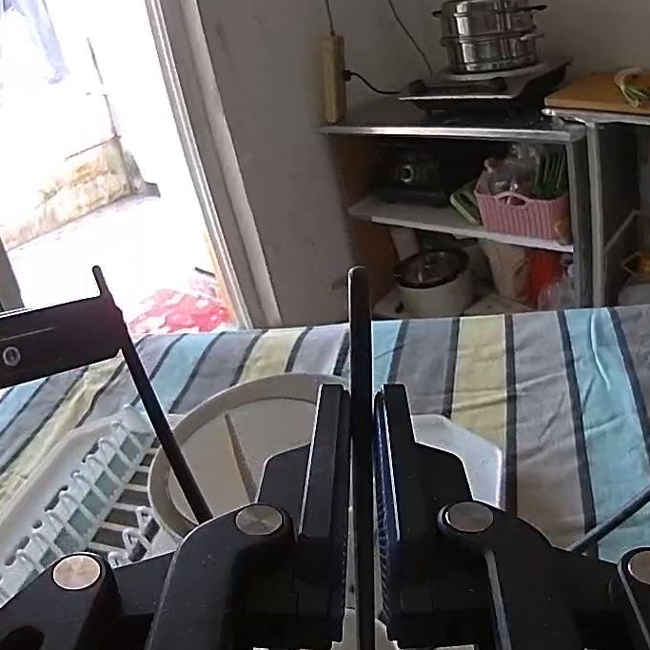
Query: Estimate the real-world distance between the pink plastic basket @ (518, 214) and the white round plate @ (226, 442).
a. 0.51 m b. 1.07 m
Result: b.
